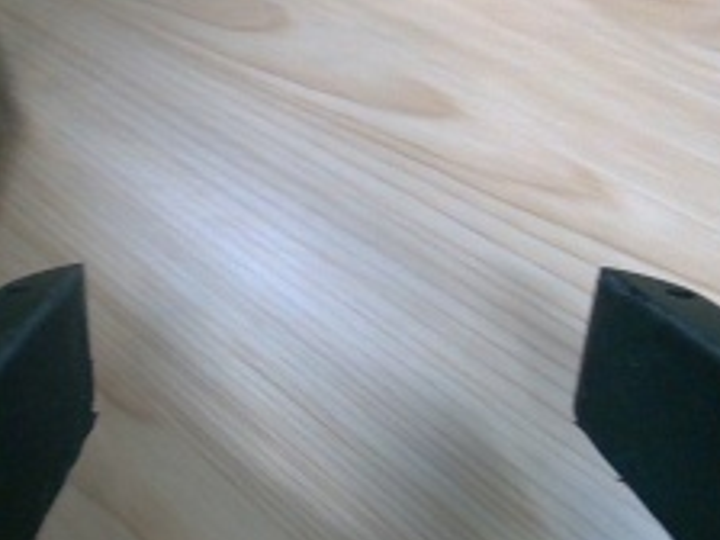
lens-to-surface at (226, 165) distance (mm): 152
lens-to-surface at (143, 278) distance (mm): 138
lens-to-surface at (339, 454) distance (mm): 122
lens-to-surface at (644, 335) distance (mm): 90
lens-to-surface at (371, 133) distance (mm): 158
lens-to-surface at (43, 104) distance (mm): 160
